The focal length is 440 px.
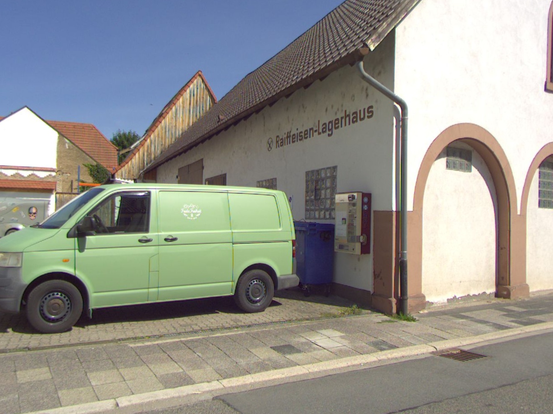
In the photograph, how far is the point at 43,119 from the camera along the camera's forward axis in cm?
3536

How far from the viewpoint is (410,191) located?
7702 millimetres

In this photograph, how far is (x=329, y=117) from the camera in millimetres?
8909

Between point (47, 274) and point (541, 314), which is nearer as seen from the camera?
point (47, 274)

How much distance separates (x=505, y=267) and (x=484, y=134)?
2.65m

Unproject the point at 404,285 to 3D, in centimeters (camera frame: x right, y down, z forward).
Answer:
(210, 125, 760)

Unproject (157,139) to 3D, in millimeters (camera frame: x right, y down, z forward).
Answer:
(-6821, -3681, 24753)

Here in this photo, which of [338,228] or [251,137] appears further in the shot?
[251,137]

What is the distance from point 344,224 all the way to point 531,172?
17.4 feet

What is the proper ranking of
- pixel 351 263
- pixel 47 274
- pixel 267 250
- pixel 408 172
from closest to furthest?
pixel 47 274 → pixel 267 250 → pixel 408 172 → pixel 351 263

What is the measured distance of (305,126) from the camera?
976cm

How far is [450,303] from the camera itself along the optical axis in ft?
27.3

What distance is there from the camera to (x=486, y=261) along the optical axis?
9.49 metres

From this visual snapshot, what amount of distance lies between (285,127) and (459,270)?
4707mm

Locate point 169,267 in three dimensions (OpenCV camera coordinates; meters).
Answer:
(-1.52, 0.82, 6.15)

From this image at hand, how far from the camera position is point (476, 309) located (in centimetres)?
786

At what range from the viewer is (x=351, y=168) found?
8.24 m

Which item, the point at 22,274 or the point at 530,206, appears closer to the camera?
the point at 22,274

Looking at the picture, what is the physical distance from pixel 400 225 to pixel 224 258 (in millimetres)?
2870

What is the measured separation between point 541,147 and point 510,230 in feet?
6.84

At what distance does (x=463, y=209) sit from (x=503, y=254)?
4.62 feet

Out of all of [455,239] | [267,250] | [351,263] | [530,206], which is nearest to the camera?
[267,250]

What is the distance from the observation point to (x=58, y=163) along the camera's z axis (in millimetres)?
35814
